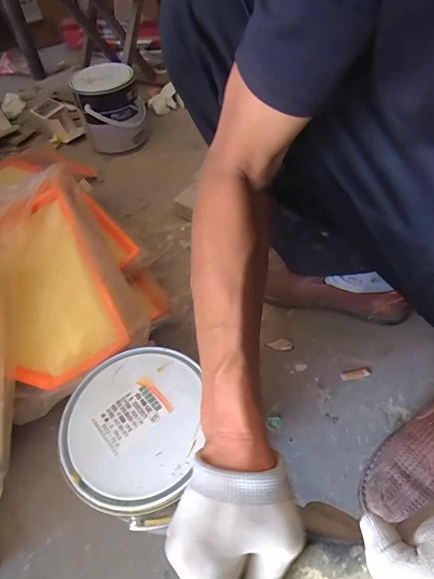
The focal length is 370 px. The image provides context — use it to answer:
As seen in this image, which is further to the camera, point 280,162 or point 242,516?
point 280,162

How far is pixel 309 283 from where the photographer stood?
1.871 ft

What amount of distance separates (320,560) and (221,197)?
0.958 ft

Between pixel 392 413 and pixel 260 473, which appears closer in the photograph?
pixel 260 473

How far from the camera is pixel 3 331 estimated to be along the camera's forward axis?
0.455 m

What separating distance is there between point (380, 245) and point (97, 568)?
1.599ft

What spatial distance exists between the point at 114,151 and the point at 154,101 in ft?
0.916

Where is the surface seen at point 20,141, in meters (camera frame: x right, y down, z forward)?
(-0.538, -0.407, 1.003)

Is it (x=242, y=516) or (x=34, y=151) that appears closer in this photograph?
(x=242, y=516)

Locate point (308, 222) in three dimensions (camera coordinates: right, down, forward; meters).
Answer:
(0.123, -0.090, 0.494)

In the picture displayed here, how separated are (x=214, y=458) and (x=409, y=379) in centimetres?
37.6

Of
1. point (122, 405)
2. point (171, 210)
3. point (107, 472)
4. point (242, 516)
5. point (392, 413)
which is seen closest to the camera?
point (242, 516)

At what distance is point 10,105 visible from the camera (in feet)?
3.701

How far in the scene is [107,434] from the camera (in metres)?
0.348

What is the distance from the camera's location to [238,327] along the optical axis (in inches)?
11.65

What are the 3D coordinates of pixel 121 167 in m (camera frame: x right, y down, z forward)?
(-0.245, -0.313, 0.938)

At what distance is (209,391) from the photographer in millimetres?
296

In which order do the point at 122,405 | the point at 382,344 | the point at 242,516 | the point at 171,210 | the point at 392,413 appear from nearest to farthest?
the point at 242,516 < the point at 122,405 < the point at 392,413 < the point at 382,344 < the point at 171,210

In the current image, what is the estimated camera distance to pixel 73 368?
0.458m

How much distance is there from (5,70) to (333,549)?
1663mm

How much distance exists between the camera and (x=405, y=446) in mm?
427

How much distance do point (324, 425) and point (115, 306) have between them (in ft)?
1.048

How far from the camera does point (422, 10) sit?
0.666 ft
